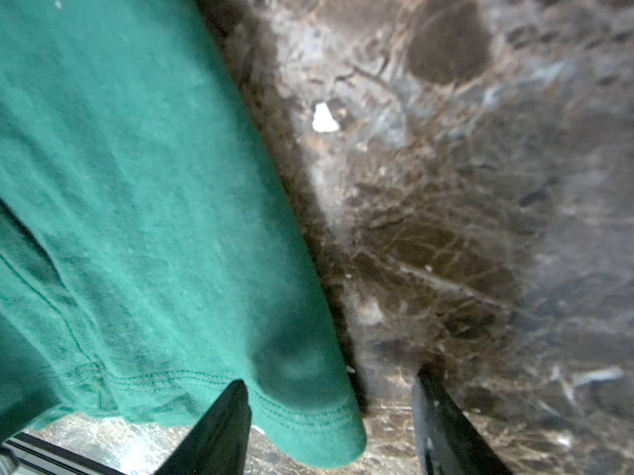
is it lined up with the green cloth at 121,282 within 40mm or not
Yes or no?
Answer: No
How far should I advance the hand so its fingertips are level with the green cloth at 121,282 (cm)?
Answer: Around 2.2cm to go.
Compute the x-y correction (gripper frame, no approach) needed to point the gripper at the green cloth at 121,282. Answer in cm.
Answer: You'd move 7.7cm left and 2.3cm up.
